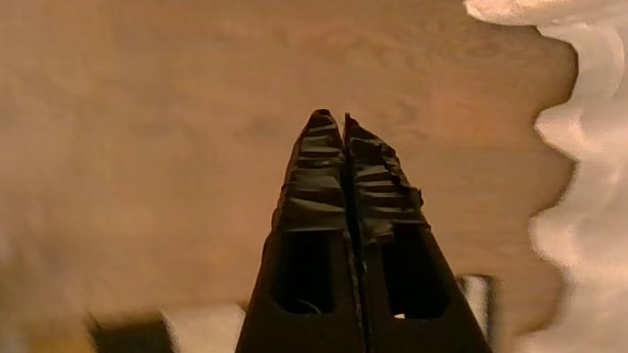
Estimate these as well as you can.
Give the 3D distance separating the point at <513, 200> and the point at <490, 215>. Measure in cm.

5.0 centimetres or so.

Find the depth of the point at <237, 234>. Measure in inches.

Looks like 28.0 inches.

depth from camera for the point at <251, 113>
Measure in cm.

It's 72.4 centimetres away.

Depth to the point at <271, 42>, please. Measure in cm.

Depth: 73.5 centimetres.

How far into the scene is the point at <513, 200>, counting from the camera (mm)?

885 millimetres or so.

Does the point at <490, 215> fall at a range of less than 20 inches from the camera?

no

